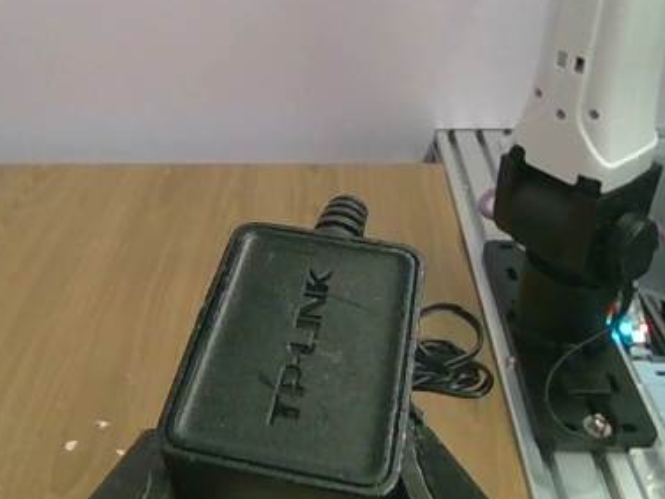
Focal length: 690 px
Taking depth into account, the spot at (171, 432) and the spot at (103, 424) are 394 mm apart.
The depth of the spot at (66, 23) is 658 mm.
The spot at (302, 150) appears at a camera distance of 749 mm.
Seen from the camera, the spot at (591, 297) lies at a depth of 446 mm.
